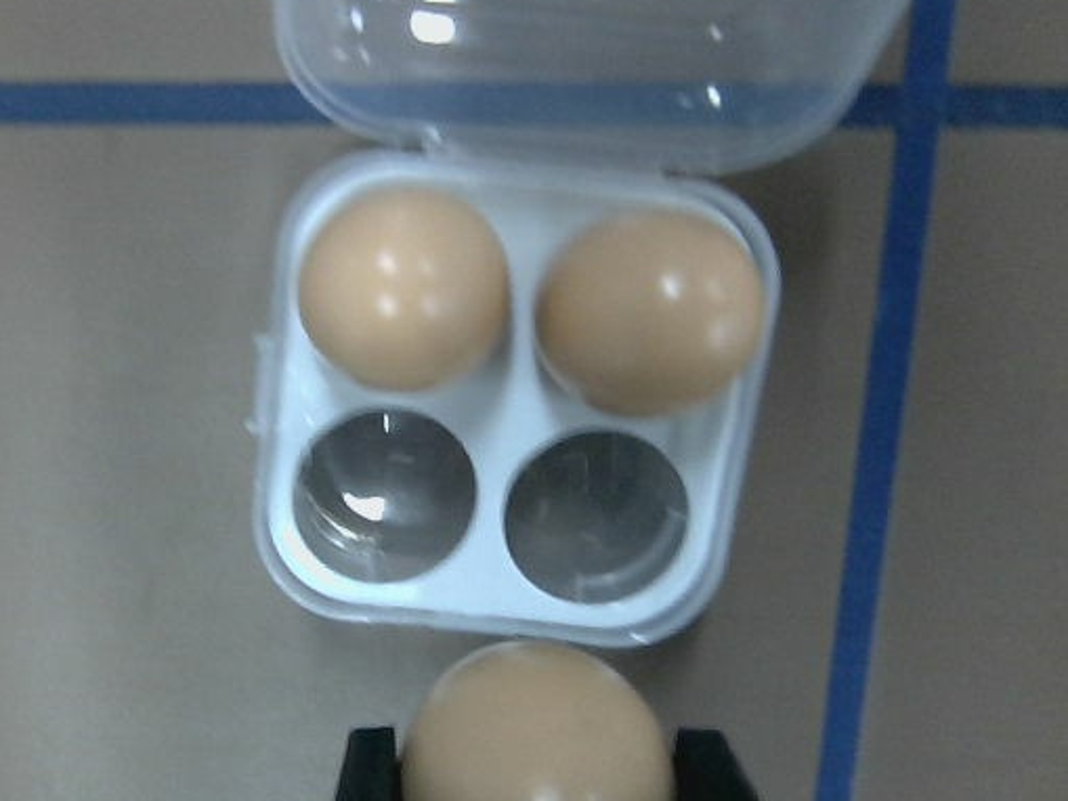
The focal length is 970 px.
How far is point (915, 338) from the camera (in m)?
0.23
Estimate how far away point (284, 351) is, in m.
0.20
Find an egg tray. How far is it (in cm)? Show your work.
Pixel: (678, 462)
Endpoints: (487, 631), (535, 166)
Size in the image = √((535 − 487)² + (631 − 166)²) = 467 px
Physical size ≈ 10.0 cm
Depth = focal length × physical size / size in the image = 970 × 10.0 / 467 = 20.8 cm
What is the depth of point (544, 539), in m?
0.24
